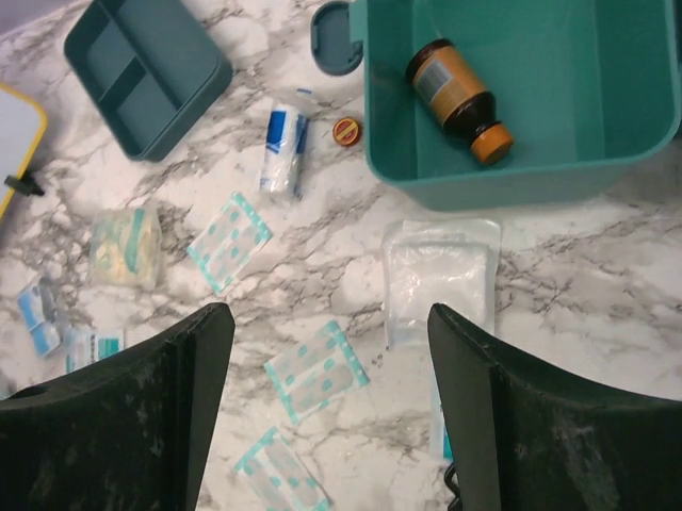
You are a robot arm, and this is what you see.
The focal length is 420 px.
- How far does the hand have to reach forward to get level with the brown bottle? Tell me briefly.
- 20.6 cm ahead.
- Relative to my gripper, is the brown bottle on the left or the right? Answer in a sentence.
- I'm going with right.
